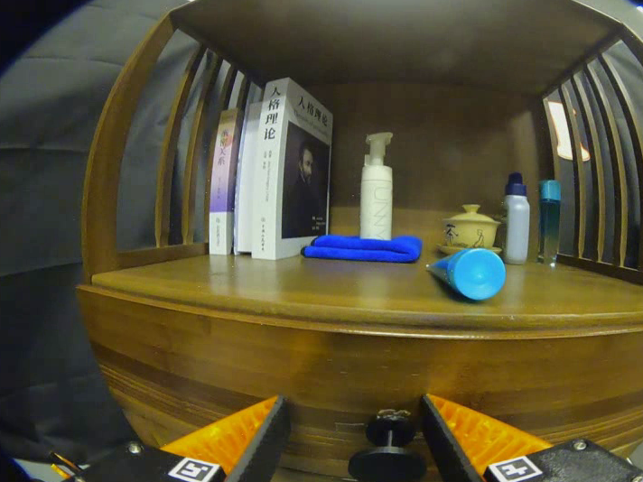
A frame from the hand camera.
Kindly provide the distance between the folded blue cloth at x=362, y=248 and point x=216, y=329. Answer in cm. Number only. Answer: 23.5
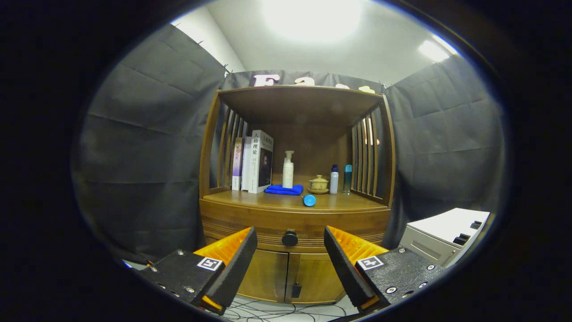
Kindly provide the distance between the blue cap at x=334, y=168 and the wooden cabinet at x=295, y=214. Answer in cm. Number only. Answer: 32.9
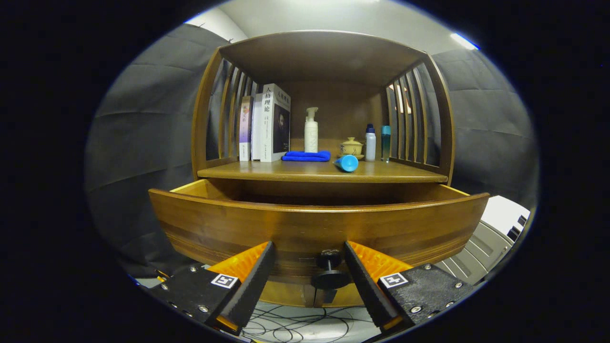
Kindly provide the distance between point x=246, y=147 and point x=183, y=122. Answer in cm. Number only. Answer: 62.5
